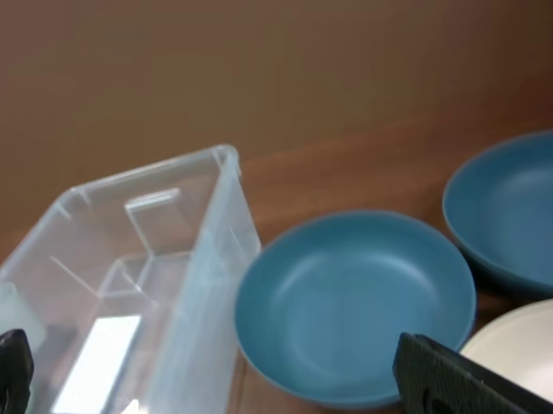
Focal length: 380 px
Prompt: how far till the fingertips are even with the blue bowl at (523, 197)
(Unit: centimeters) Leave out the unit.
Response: 28.4

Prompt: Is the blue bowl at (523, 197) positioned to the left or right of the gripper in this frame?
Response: right

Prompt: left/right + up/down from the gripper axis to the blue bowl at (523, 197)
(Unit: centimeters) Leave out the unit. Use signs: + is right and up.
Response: [30.2, -7.6]

